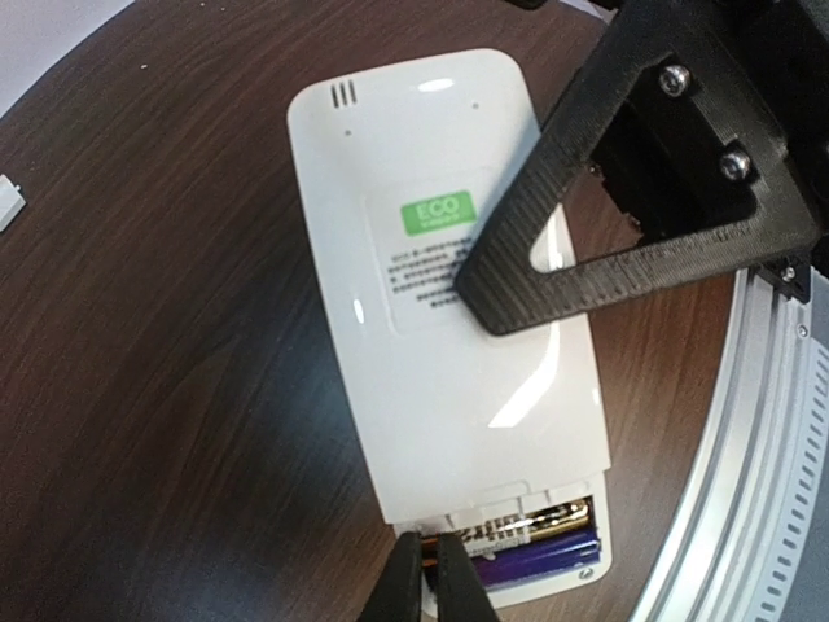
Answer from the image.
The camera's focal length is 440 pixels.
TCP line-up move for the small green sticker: 0.3 centimetres to the right, then 7.2 centimetres up
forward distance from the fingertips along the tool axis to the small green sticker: 2.5 centimetres
